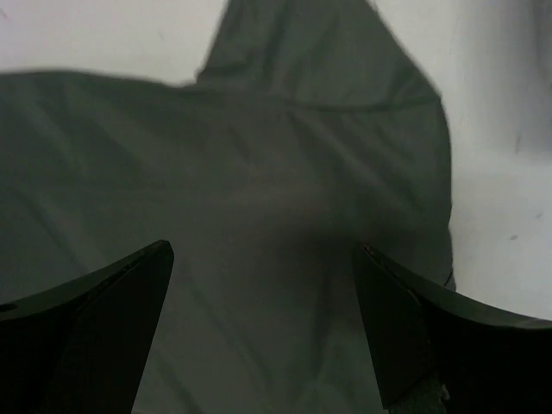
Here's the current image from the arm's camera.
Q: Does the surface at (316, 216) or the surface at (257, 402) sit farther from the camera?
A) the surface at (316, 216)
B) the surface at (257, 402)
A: B
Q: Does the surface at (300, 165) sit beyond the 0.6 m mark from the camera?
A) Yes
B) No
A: B
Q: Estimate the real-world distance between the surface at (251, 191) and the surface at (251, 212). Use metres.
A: 0.017 m
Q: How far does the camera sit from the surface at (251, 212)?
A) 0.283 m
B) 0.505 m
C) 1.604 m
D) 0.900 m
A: A
